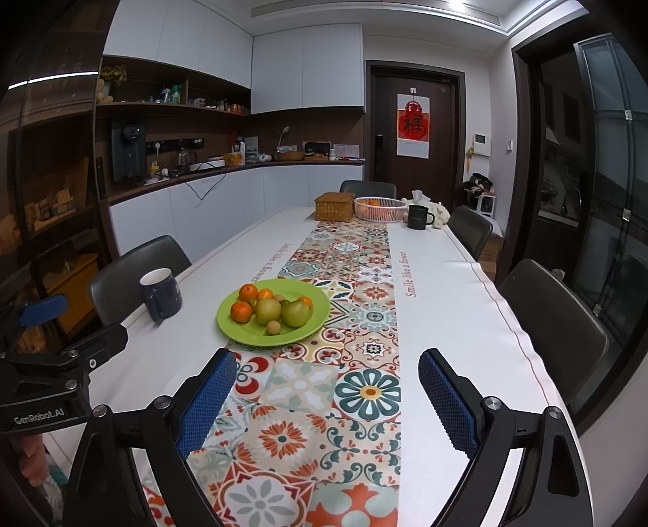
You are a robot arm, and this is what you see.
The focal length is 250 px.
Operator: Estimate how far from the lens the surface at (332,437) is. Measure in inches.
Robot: 10.2 inches.
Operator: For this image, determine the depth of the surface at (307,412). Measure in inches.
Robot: 11.5 inches.
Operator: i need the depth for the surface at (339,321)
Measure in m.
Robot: 0.466 meters.
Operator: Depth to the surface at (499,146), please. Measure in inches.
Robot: 63.2 inches.
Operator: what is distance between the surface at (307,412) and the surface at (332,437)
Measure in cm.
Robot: 5.0 centimeters.
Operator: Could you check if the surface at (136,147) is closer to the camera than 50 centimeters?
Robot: Nope.
